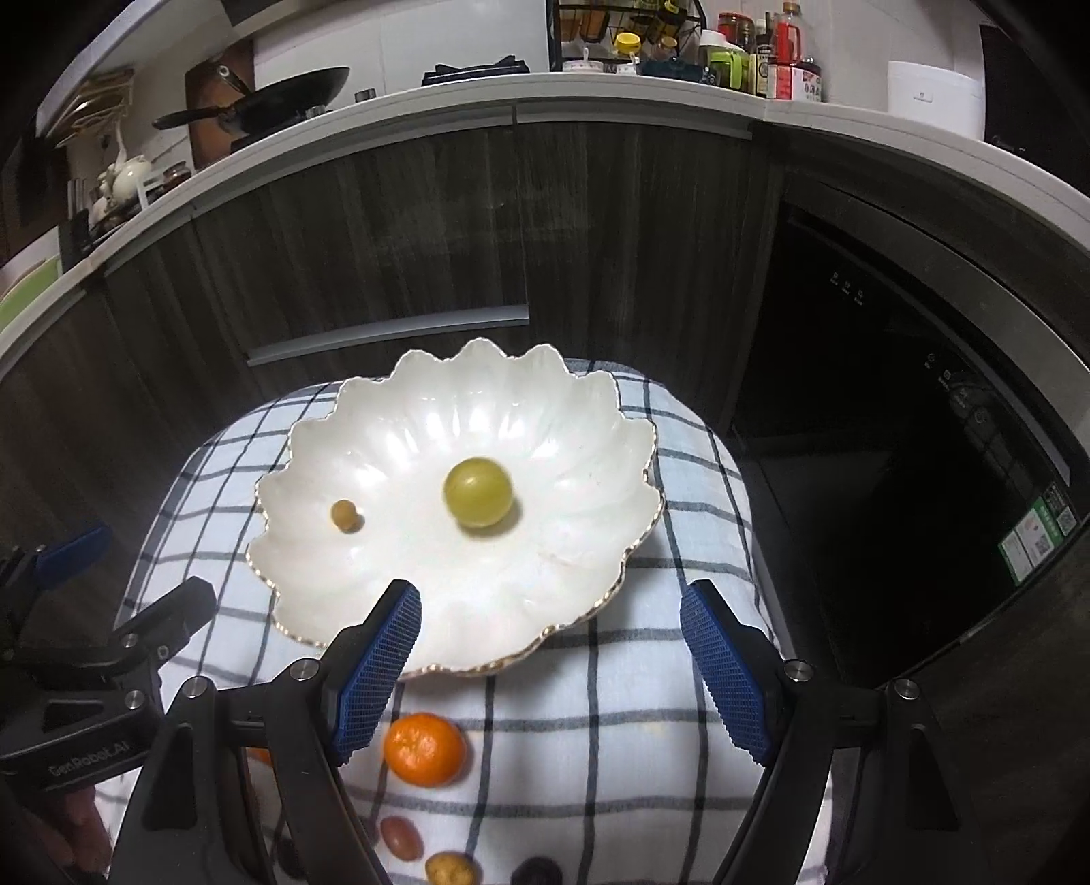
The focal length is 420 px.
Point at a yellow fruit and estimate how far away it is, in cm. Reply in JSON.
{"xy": [478, 493], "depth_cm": 27.1}
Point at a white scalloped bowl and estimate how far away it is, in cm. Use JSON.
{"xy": [509, 585], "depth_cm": 26.8}
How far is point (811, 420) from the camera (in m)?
0.53
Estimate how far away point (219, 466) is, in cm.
36.2
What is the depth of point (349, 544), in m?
0.29
